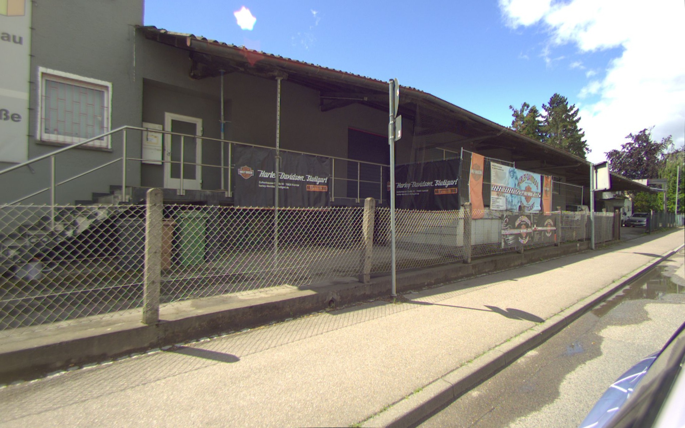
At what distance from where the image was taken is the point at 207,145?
9.56m

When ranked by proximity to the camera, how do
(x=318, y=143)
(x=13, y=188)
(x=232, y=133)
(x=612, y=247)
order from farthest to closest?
1. (x=612, y=247)
2. (x=318, y=143)
3. (x=232, y=133)
4. (x=13, y=188)

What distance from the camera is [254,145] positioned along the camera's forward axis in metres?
8.14

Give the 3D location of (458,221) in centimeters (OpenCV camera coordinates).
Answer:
(321, 30, 940)

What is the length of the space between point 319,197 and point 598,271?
23.1ft

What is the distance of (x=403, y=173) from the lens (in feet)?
35.3

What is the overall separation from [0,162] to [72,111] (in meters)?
1.59

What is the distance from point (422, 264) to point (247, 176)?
14.2 ft

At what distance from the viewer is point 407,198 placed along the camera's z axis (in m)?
10.1

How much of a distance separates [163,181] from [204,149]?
1.34 meters

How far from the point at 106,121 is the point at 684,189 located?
212ft

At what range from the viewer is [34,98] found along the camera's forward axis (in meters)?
6.81

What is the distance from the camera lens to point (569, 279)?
24.3 feet

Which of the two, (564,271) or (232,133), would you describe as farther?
(232,133)

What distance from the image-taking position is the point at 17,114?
263 inches

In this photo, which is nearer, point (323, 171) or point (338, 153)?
point (323, 171)

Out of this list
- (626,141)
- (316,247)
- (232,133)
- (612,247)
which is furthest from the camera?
(626,141)

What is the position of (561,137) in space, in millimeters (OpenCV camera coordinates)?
(38942, -12121, 61834)

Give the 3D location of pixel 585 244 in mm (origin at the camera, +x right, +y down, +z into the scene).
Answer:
(9211, 1250, 13197)

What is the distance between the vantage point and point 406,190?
33.7ft

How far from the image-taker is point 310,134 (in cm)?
1124

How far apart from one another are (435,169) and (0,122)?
9.56 m

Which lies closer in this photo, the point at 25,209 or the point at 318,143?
the point at 25,209
